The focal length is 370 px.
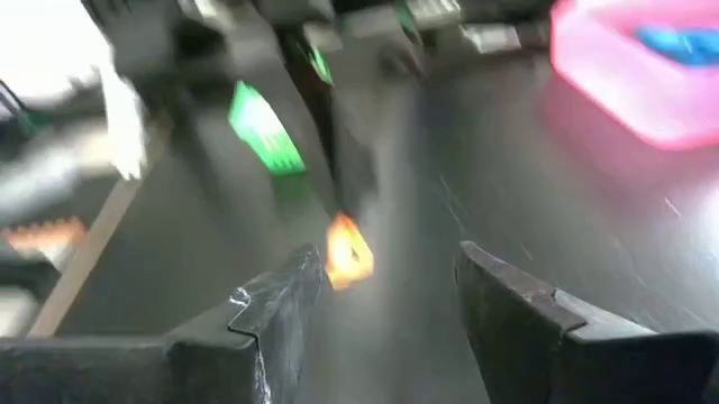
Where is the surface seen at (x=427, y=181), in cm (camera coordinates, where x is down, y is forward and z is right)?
(-1.5, 30.7, 5.9)

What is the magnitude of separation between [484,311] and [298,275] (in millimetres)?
44

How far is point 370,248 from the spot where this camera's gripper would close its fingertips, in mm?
158

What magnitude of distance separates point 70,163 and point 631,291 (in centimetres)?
54.2

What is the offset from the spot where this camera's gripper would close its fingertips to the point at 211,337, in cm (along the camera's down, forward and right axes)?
(0.3, -5.2, -3.3)

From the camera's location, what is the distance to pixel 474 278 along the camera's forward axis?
89 millimetres

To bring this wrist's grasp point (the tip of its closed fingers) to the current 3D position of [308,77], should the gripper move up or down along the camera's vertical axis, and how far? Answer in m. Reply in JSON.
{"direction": "up", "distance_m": 0.071}

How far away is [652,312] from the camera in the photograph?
0.671 ft

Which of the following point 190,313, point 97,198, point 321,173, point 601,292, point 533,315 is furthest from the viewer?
point 97,198

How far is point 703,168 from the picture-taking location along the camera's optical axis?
0.270 m

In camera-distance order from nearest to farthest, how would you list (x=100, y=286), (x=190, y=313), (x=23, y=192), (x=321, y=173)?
(x=321, y=173)
(x=190, y=313)
(x=100, y=286)
(x=23, y=192)

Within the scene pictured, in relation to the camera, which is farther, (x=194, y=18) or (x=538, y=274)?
(x=538, y=274)

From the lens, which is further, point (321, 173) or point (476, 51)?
point (476, 51)

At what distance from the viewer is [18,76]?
0.505 metres

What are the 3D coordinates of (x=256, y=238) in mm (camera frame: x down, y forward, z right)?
(31, 291, -80)

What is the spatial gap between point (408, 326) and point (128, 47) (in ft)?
0.660

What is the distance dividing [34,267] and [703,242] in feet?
1.629

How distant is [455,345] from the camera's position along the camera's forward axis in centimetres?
20.9

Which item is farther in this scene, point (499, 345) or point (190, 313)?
point (190, 313)

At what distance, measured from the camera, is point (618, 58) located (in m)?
0.299

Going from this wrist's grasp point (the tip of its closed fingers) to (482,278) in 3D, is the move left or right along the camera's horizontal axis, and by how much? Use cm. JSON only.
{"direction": "right", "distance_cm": 1.9}

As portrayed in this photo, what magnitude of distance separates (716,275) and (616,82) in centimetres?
17.4

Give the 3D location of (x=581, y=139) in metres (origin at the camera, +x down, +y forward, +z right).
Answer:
(-0.052, 0.313, 0.193)

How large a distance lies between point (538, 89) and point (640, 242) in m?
0.200

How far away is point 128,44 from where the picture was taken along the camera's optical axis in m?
0.152

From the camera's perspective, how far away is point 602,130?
31.6 cm

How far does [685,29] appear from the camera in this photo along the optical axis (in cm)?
37.1
